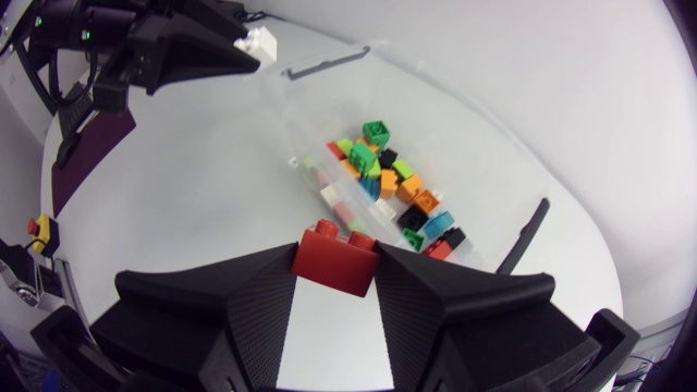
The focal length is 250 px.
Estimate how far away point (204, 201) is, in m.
0.346
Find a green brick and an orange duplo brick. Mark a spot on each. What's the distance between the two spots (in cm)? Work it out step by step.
Green brick: pixel (376, 132), depth ~ 36.4 cm
Orange duplo brick: pixel (410, 186), depth ~ 34.0 cm
Offset in the image plane ~ 9.3 cm
Depth offset = 36.4 - 34.0 = 2.4 cm
Distance = sqrt(offset in the image plane**2 + depth offset**2) = sqrt(9.3**2 + 2.4**2) = 9.6 cm
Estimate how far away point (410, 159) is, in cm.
36.4
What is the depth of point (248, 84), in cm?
49.5
